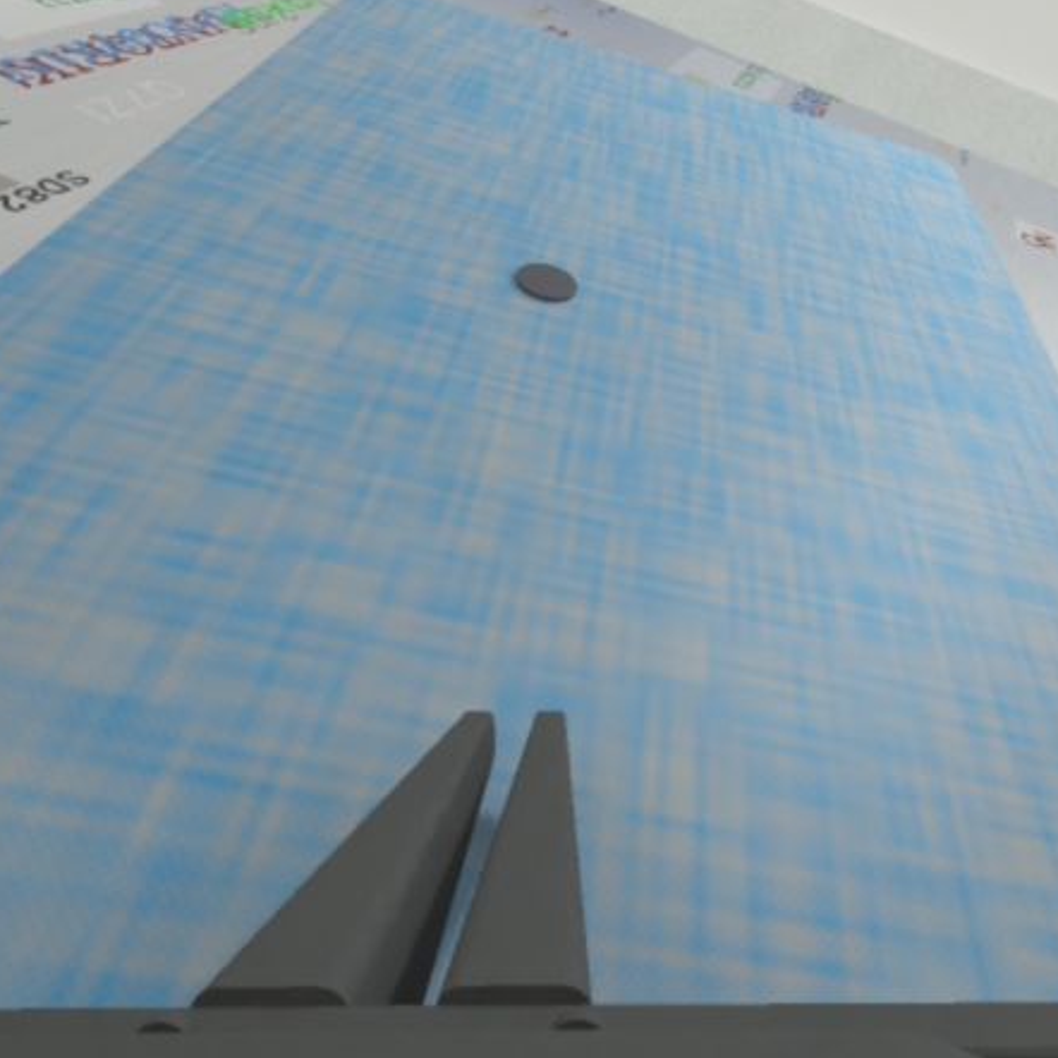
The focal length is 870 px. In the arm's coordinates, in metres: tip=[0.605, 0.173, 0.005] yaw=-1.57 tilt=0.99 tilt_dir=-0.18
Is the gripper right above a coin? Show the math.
Coin: pixel (546, 283)
Going straight down, the gripper lands at: (506, 760)
Error right in the picture ~ -0.006 m, after correcting for the viewing angle (in raw pixels, the point is right of the landing spot)
Error up in the picture ~ 0.168 m
Picture right, in the arm's axes = (cos(yaw), sin(yaw)) = (cos(-1.57), sin(-1.57)) = (0.001, -1.000)
Picture up, in the arm's axes = (-sin(yaw), cos(yaw)) = (1.000, 0.001)
Move = error right * picture right + error up * picture up = -0.006 * (0.001, -1.000) + 0.168 * (1.000, 0.001) = (0.168, 0.006) m
New position = tip + move = (0.605, 0.173) + (0.168, 0.006) = (0.773, 0.179) m
Length of the move = sqrt(0.168**2 + 0.006**2) = 0.168 m
Lined up (within 0.02 m)? 0.168 >= 0.02, so no
